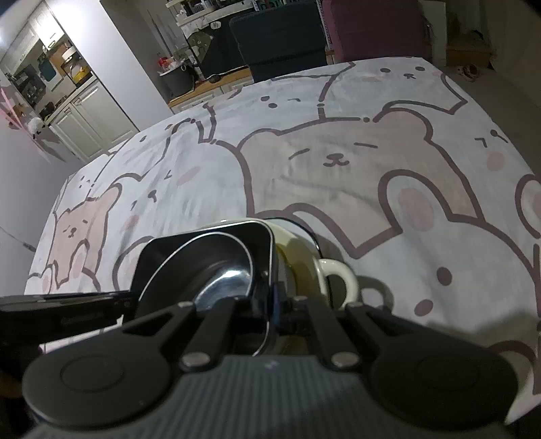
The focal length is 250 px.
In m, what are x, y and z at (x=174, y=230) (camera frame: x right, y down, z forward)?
(-0.148, 0.001, 0.364)

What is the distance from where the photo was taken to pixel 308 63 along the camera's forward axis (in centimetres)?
98.1

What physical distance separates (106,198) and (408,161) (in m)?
0.603

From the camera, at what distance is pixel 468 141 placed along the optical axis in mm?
277

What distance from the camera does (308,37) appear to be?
857 millimetres

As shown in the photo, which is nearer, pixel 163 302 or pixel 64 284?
pixel 163 302

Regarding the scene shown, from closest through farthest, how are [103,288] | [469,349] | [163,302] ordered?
[469,349] → [163,302] → [103,288]

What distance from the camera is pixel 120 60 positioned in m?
1.444

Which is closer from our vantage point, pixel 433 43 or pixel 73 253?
pixel 73 253

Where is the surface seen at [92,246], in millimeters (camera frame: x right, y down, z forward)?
(-370, 34, 423)

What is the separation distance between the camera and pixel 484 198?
23.3 centimetres

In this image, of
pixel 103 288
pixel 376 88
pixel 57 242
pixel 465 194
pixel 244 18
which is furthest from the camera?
pixel 244 18

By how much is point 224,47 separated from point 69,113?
1.724 metres

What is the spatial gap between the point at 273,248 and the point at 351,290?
0.070 m

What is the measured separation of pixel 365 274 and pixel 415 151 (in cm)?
19.8

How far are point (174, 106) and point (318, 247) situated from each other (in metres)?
2.237

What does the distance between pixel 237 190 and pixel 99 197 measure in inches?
15.80

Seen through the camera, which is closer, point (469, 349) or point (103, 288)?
point (469, 349)

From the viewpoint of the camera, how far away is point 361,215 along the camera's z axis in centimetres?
27.9

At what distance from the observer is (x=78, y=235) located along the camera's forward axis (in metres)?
0.464

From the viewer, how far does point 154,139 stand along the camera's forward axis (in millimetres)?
547

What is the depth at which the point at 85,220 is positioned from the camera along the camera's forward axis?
0.482m

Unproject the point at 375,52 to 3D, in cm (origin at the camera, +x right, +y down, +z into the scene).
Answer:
(76.6, -130.5, 139.9)
